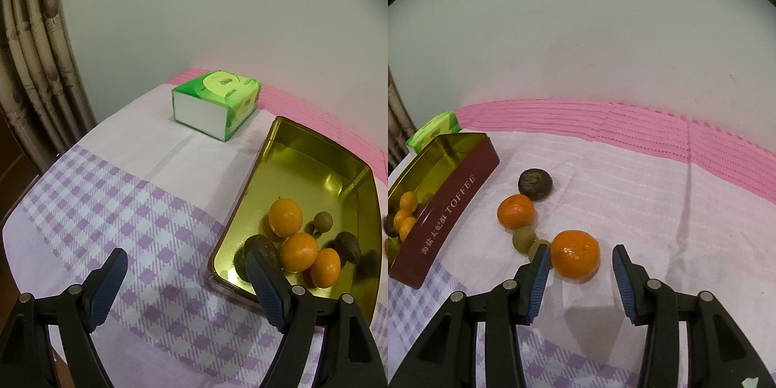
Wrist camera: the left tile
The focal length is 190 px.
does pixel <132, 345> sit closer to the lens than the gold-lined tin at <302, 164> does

yes

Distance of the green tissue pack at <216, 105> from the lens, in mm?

about 231 millimeters

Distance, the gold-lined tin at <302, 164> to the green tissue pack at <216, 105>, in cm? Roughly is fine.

about 15 centimeters

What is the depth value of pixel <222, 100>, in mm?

about 226 millimeters

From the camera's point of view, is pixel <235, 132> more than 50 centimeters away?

no

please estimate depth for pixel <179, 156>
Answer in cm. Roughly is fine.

about 25 centimeters

